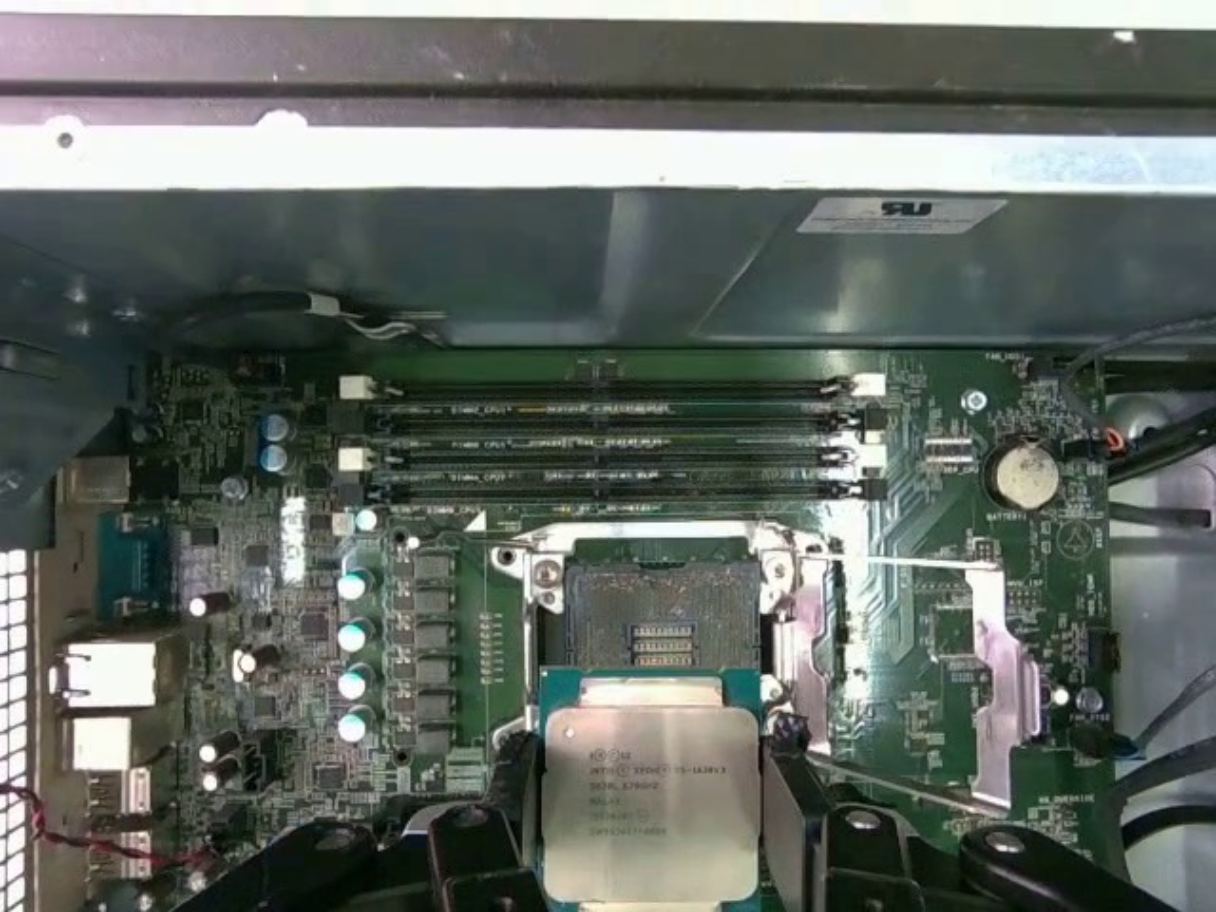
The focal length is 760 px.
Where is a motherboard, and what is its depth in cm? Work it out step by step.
Position in the image: (373, 536)
Edge pixels: (97, 601), (1108, 601)
Size in pixels = 1108 - 97 = 1011 px
Real size ≈ 30.7 cm
Depth = focal length * real size / size in pixels = 760 * 30.7 / 1011 = 23.1 cm
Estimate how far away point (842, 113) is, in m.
0.083
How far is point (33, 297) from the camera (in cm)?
14.7
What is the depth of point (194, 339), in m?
0.197
